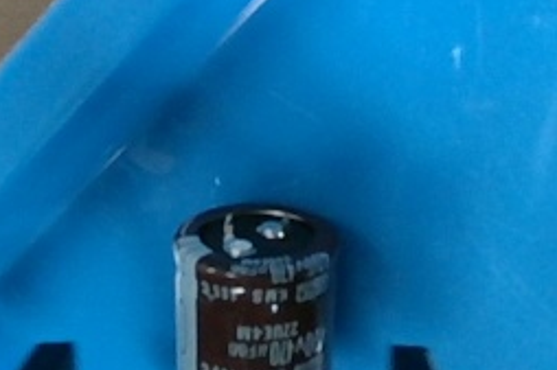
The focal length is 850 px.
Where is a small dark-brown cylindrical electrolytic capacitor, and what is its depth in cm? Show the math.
Position in the image: (255, 344)
Edge pixels: (176, 350), (327, 350)
Apparent size = 327 - 176 = 151 px
Real size ≈ 2.7 cm
Depth = focal length * real size / apparent size = 850 * 2.7 / 151 = 15.2 cm
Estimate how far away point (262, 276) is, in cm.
14.2
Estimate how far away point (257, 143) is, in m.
0.163
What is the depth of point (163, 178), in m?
0.167
